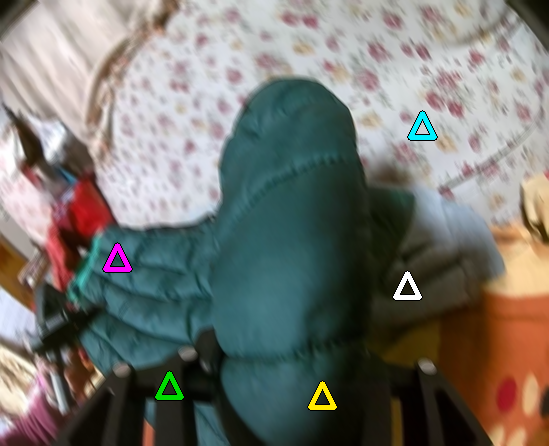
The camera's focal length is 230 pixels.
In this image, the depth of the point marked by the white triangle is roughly 0.176 m.
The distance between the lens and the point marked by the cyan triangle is 0.217 m.
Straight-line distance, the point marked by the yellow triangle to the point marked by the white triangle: 0.165 m.
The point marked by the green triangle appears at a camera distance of 0.054 m.
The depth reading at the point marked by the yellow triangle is 0.050 m.
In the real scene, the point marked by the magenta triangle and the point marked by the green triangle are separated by 0.349 m, point to point.
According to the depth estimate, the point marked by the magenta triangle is 0.317 m from the camera.
